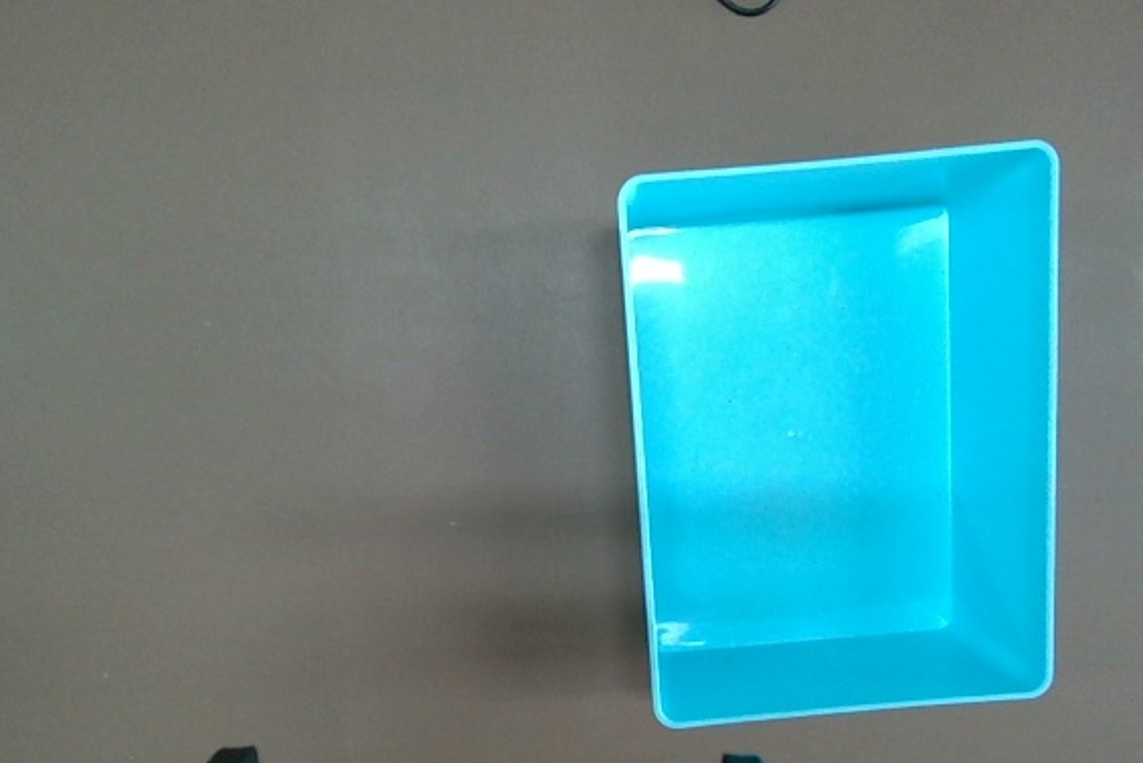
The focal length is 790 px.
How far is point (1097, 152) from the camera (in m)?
0.52
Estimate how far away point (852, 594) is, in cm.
55.6
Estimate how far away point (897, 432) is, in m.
0.54
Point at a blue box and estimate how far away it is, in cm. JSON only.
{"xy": [1000, 405], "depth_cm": 48.6}
